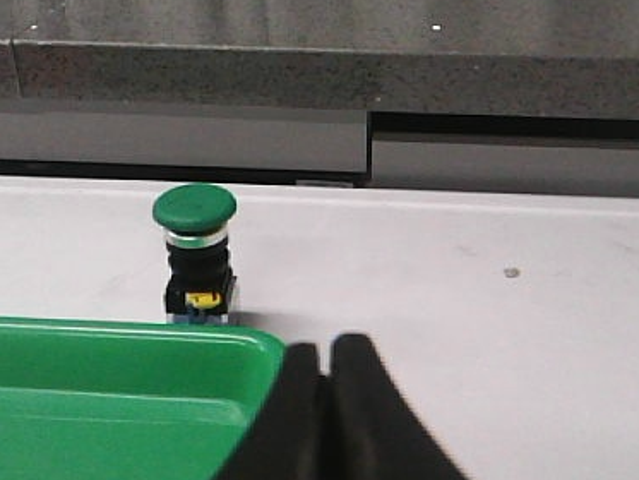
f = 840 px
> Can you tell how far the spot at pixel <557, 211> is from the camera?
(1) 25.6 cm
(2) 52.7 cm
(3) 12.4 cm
2
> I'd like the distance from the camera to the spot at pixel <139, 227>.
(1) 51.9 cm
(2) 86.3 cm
1
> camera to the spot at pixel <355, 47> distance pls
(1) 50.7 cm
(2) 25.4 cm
1
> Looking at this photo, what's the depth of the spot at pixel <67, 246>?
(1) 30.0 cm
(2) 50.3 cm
2
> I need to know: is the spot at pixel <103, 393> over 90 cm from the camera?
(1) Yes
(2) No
2
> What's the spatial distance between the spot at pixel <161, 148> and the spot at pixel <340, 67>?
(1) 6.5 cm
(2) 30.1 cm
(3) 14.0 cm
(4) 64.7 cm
3
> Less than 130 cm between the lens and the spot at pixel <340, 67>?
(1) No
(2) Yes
2
